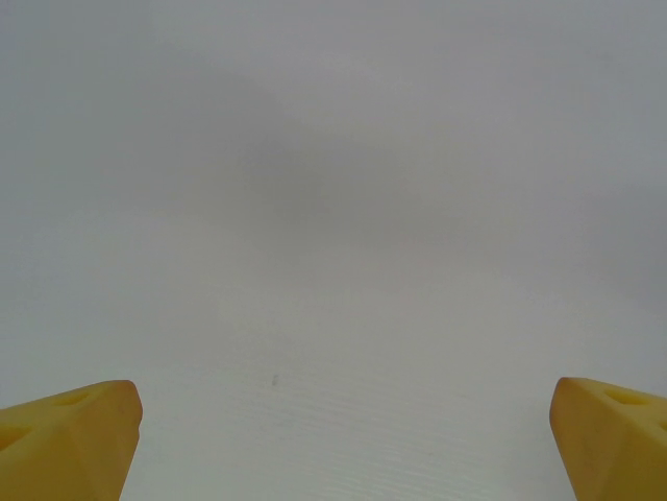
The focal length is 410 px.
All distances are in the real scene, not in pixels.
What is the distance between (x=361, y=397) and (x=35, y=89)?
11.13 inches

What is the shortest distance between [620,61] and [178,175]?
351 millimetres

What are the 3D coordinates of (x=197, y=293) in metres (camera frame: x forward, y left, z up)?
(0.243, 0.079, -0.026)

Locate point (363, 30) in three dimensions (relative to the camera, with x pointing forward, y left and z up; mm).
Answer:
(301, -24, 163)

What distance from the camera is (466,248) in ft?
0.89

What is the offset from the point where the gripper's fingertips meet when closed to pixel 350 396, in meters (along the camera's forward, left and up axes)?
(0.147, -0.010, -0.051)

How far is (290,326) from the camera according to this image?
0.24m

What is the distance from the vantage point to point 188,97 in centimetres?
27.2

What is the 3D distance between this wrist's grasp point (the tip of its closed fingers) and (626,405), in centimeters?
5.6

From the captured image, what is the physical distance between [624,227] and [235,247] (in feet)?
0.89

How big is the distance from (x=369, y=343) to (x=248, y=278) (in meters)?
0.08

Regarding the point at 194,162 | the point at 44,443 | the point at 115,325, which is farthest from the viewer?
the point at 194,162

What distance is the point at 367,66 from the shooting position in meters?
0.29

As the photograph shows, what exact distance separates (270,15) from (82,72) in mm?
134

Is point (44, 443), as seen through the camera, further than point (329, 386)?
No

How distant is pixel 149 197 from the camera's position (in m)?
0.25

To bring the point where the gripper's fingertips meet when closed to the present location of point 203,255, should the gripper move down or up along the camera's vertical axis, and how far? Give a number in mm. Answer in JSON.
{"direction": "up", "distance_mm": 32}

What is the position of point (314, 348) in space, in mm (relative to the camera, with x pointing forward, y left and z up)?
(244, 10, -58)

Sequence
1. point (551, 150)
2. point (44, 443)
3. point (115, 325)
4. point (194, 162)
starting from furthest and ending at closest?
point (551, 150), point (194, 162), point (115, 325), point (44, 443)

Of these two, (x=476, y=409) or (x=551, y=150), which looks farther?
(x=551, y=150)

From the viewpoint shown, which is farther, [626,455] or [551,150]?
[551,150]

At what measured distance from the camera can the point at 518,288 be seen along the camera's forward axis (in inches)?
10.54

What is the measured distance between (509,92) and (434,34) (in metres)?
0.07

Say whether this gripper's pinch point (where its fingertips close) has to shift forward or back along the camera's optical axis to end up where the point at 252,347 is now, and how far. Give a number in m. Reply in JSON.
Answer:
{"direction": "forward", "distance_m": 0.147}

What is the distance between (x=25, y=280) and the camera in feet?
0.77

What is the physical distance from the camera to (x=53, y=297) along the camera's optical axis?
0.765 ft

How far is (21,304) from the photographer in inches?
9.07
